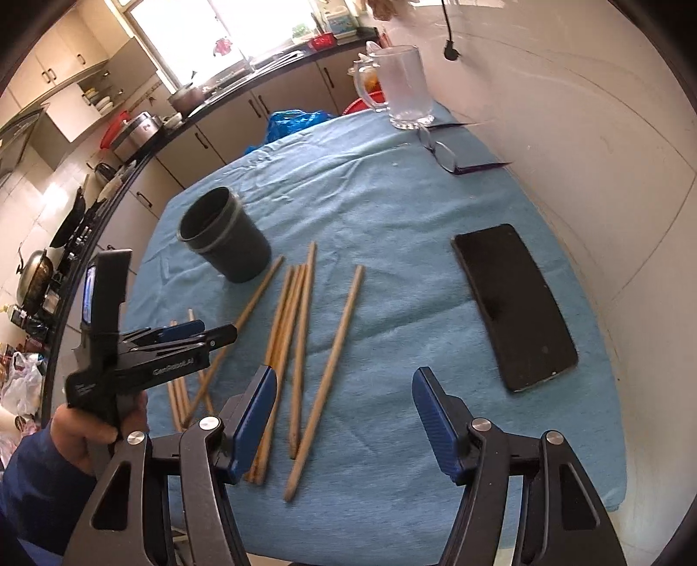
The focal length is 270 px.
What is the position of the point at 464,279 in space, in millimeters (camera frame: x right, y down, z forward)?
(115, -21, 236)

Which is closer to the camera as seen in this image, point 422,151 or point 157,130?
point 422,151

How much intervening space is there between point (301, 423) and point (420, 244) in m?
0.213

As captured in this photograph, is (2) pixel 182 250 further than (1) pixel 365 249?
Yes

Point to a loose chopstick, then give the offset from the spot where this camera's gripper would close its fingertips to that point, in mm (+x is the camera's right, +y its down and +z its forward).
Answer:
[324, 382], offset (-18, 35, 96)

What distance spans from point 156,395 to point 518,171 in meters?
0.741

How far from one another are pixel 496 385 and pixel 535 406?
0.041 meters

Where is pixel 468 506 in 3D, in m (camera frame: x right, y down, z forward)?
(0.031, 0.050, 0.045)

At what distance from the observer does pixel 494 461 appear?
0.056 m

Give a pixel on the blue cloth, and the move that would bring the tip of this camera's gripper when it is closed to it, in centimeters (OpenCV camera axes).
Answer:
(392, 208), offset (5.7, -14.8, 17.7)

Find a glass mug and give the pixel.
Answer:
(405, 87)

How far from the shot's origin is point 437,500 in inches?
6.09

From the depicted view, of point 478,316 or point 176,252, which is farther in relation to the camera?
point 176,252

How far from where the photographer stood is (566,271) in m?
0.199

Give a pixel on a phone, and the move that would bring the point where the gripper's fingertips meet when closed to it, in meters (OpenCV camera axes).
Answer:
[513, 304], offset (0.147, -0.033, 0.071)

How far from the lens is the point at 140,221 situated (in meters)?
1.048

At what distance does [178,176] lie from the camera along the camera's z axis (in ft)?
4.391

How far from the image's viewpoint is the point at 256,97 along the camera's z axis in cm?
103.9

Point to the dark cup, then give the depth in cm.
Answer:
(226, 243), 26.6 cm

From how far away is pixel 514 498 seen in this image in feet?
0.433

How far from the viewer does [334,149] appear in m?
0.417

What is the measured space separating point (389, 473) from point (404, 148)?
0.418m
